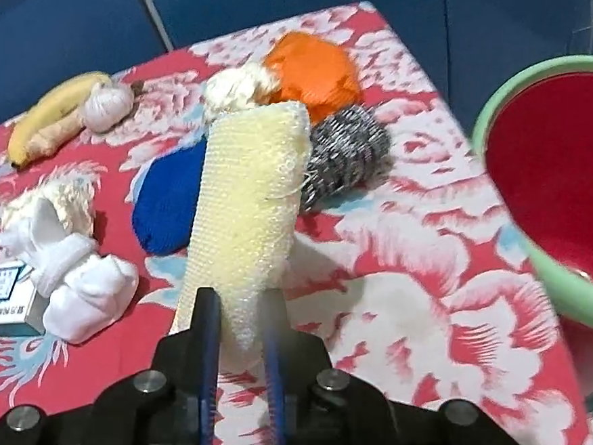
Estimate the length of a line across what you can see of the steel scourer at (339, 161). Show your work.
True size ≈ 4.1 cm
Edge pixels: (322, 122), (353, 190)
Size in pixels = sqrt((353 - 322)^2 + (190 - 122)^2) = 75 px
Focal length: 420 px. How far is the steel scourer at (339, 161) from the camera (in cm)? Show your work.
Distance = focal length * true size / size in pixels = 420 * 4.1 / 75 = 23.0 cm
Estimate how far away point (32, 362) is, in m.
0.215
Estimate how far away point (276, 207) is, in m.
0.118
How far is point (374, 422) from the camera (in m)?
0.064
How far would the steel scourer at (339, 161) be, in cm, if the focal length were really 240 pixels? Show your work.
Distance = focal length * true size / size in pixels = 240 * 4.1 / 75 = 13.1 cm
